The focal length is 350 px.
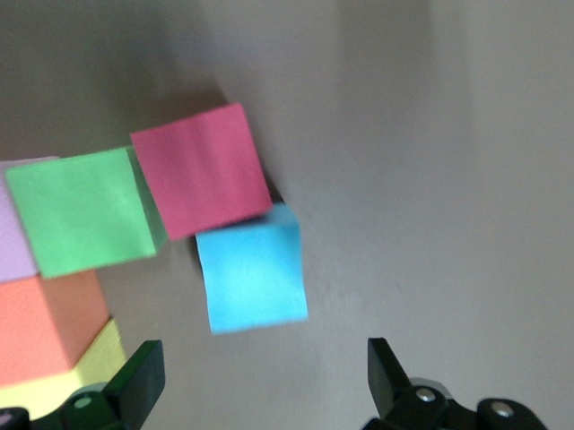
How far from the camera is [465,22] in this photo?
0.242m

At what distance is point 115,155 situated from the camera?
6.60 inches

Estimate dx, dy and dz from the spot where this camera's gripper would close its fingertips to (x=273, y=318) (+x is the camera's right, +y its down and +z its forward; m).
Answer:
(0.002, 0.000, 0.038)

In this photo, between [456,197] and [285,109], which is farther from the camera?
[456,197]

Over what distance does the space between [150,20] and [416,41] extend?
176mm

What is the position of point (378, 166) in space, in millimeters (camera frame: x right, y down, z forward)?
(65, -37, 252)

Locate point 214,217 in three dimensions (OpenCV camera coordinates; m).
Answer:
(-0.039, 0.000, 0.181)

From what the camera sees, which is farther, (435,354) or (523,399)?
(523,399)

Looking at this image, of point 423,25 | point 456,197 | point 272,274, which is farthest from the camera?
point 456,197

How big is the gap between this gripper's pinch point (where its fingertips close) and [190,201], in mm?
79

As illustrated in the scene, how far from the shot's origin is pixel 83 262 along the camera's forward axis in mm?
175

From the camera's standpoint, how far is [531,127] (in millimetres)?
265

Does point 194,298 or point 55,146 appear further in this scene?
point 194,298

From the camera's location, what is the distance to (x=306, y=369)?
0.278 meters

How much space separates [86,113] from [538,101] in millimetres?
321

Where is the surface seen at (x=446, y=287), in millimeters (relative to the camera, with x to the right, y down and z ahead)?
(128, 58, 282)

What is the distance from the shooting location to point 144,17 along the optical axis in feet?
0.693

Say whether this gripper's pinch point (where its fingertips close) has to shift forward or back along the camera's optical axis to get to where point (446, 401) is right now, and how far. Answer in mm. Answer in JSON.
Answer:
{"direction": "back", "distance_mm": 63}

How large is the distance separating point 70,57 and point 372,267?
247 millimetres

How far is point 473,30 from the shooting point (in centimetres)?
24.4

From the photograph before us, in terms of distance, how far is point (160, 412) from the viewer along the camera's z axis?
0.266 metres

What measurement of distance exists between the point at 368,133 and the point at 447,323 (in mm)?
173

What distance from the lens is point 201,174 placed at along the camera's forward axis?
174 millimetres

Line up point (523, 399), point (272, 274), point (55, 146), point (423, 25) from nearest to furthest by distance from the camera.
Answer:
point (272, 274) < point (55, 146) < point (423, 25) < point (523, 399)

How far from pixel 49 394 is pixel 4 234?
0.091 meters

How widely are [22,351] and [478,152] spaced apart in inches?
12.57

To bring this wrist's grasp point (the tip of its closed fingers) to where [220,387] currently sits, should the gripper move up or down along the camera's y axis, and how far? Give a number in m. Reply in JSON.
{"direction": "down", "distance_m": 0.074}
